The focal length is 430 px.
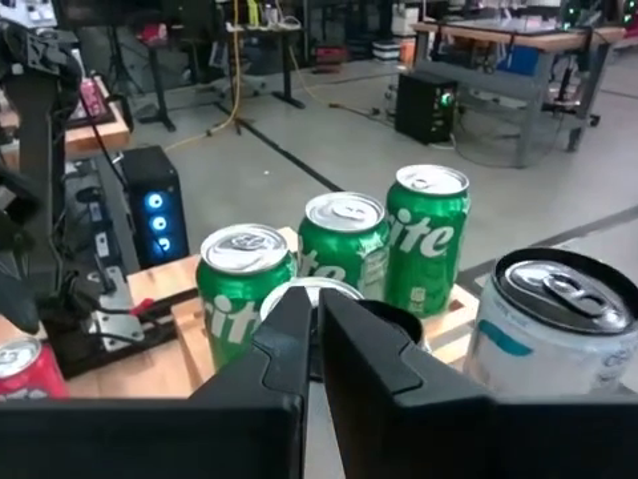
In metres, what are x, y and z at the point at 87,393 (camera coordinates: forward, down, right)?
(0.509, 0.190, -0.287)

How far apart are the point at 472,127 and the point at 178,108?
2891mm

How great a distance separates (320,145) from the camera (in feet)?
11.521

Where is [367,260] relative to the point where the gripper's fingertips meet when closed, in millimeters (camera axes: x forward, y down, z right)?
(180, -4, 31)

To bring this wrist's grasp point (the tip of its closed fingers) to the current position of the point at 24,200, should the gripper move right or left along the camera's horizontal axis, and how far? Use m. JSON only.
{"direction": "left", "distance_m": 0.191}

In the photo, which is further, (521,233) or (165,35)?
(165,35)

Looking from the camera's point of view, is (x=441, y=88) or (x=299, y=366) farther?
(x=441, y=88)

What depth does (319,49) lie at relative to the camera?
4939mm

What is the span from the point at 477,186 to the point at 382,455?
118.82 inches

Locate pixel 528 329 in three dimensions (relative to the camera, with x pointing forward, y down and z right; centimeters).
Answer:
(16.8, 3.3, 7.7)

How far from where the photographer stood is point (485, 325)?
187mm

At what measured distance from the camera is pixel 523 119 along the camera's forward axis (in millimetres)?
3217

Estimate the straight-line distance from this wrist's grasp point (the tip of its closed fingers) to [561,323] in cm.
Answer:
10.1

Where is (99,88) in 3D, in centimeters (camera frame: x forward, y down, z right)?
(158.6, -58.3, -84.9)

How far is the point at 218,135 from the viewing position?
3.780m

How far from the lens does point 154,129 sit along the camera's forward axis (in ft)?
12.594

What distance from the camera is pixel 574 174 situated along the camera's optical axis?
300.8 cm

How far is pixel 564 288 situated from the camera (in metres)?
0.180

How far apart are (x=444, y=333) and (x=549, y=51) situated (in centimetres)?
303.5

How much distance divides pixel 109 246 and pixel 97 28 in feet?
8.789

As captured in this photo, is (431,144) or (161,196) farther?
(431,144)

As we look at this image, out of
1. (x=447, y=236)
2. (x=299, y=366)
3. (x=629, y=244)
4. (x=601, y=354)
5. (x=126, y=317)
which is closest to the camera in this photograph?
(x=299, y=366)

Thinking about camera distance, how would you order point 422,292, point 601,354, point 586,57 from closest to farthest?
point 601,354
point 422,292
point 586,57

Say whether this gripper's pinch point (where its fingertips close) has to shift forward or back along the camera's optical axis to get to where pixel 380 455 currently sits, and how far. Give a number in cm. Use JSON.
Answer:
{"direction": "back", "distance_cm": 4.6}

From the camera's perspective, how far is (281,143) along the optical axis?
355.9cm

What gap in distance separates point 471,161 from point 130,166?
237.9cm

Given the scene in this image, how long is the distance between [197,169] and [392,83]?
9.049 feet
